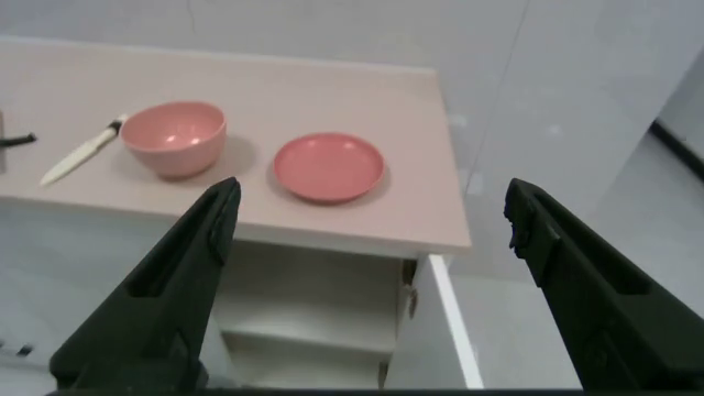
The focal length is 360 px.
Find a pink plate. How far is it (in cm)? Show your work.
Pixel: (329, 167)
Edge pixels: (272, 168), (385, 168)
Apparent size = 385 - 272 = 113 px
Real size ~ 16.9 cm
Depth = focal length * real size / apparent size = 360 * 16.9 / 113 = 53.8 cm
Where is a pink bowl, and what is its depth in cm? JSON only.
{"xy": [174, 138], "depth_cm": 58.0}
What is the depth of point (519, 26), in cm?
81.8
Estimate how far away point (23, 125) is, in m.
0.65
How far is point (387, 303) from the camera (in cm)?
79.0
